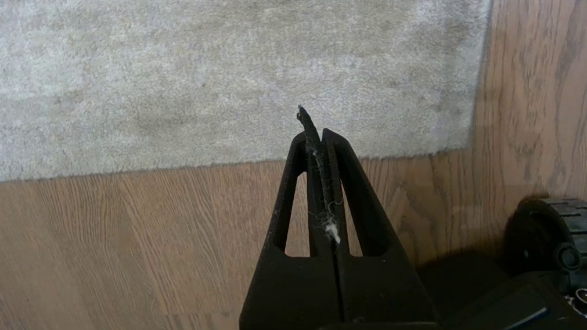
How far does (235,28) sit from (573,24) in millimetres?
392

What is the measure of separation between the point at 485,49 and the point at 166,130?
406 mm

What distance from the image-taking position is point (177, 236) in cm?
57.0

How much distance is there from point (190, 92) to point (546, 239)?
1.565 ft

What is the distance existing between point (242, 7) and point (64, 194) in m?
0.374

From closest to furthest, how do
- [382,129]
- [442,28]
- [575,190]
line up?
[442,28] < [382,129] < [575,190]

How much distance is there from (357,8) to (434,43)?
3.80 inches

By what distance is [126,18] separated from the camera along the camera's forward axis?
0.424m

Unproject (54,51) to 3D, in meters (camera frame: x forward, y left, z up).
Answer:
(0.441, 0.287, 0.135)

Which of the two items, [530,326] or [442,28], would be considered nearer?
[530,326]

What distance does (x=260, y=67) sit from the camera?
17.70 inches

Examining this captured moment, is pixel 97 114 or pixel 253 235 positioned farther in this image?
pixel 253 235

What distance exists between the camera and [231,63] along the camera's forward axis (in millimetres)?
447

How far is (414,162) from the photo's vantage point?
51.8 cm

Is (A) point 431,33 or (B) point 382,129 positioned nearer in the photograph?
(A) point 431,33

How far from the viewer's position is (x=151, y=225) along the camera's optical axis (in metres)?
0.562

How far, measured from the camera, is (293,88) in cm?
46.0

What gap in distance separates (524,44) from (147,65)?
451 mm

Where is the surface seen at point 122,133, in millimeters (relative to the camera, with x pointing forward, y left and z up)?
(487, 224, 42)

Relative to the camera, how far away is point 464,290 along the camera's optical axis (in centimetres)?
50.6

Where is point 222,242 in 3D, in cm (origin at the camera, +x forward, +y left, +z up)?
(57.5, 10.9, -11.8)

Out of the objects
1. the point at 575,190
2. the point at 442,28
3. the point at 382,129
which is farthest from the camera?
the point at 575,190

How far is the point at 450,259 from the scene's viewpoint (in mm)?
579
